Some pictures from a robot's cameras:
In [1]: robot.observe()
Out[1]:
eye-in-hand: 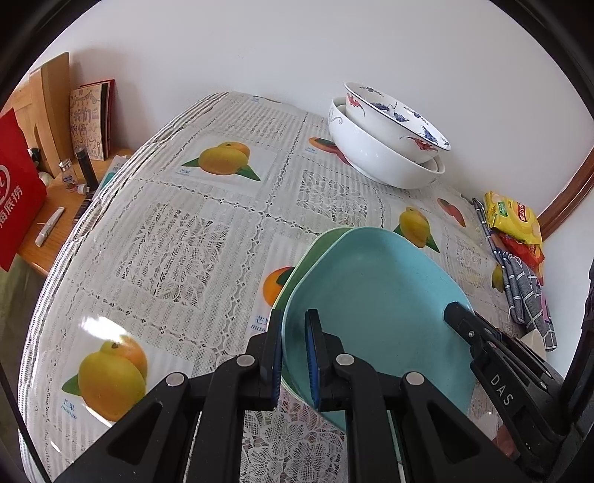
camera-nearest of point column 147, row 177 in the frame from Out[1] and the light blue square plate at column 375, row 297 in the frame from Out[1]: the light blue square plate at column 375, row 297 in the frame from Out[1]
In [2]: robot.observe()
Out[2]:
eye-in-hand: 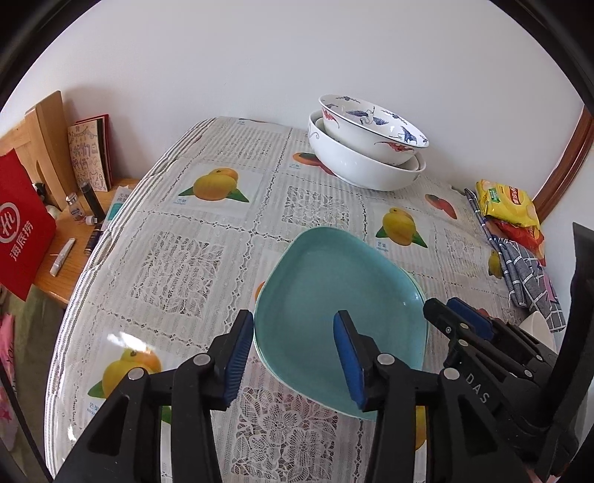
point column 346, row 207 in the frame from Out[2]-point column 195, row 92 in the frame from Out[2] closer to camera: point column 346, row 207 in the frame from Out[2]
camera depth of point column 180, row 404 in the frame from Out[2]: 52 mm
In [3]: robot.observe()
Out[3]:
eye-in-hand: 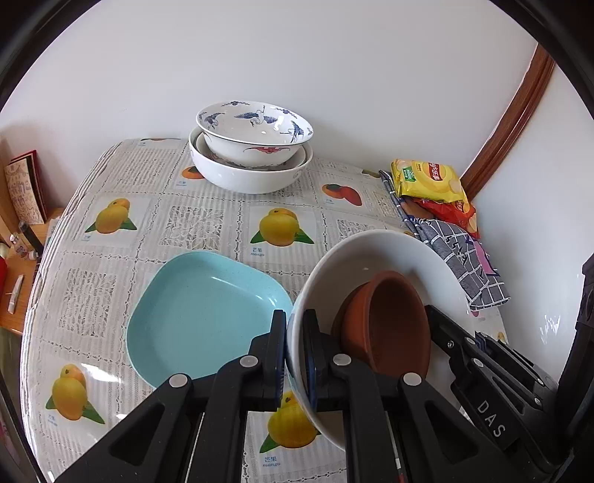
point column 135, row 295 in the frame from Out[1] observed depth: 137 mm
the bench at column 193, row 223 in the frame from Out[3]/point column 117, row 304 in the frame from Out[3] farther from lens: the bench at column 193, row 223 in the frame from Out[3]
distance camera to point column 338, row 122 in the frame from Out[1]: 248 mm
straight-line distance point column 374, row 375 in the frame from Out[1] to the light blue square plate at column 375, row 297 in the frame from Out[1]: 89 mm
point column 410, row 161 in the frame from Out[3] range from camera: 449 mm
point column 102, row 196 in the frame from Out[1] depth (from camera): 166 mm
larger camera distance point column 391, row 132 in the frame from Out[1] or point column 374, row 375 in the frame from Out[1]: point column 391, row 132 in the frame from Out[1]
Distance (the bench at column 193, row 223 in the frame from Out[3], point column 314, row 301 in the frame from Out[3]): 236 mm
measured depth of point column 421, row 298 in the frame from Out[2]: 187 mm
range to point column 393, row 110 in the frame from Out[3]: 401 mm
